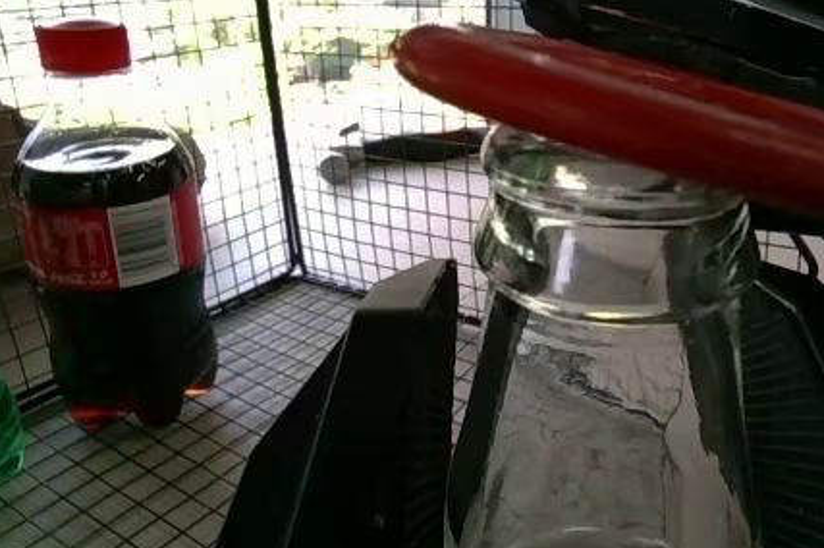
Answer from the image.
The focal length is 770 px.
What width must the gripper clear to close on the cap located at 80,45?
1.9 centimeters

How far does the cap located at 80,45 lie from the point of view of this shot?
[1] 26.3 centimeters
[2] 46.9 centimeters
1

